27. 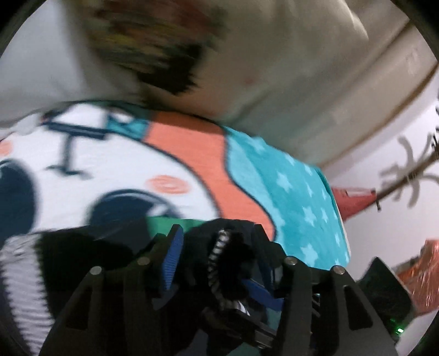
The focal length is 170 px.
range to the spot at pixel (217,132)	28.6 centimeters
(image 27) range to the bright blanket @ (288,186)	35.7 centimeters
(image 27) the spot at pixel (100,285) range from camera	5.3 centimeters
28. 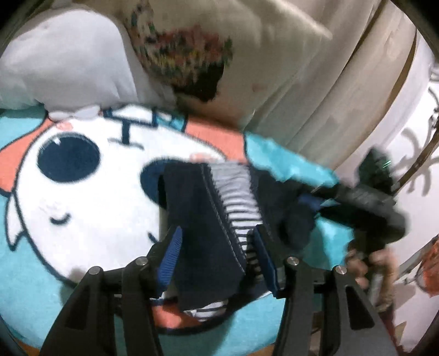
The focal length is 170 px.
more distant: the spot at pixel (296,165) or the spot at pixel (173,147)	the spot at pixel (296,165)
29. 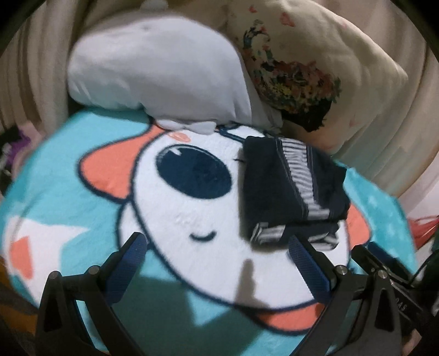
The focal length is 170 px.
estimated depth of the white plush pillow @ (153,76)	19.0 centimeters
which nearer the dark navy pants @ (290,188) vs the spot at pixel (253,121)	the dark navy pants @ (290,188)
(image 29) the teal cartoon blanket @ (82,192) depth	14.3 centimeters
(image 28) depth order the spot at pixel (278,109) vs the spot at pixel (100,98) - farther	the spot at pixel (278,109)
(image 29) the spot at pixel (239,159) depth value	25.2 centimeters
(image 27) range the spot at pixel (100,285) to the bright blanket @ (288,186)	37.4 centimeters
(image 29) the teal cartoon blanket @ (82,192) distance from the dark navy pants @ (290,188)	23.4 centimeters
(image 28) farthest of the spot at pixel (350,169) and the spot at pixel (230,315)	the spot at pixel (350,169)
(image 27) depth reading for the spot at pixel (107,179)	14.8 centimeters
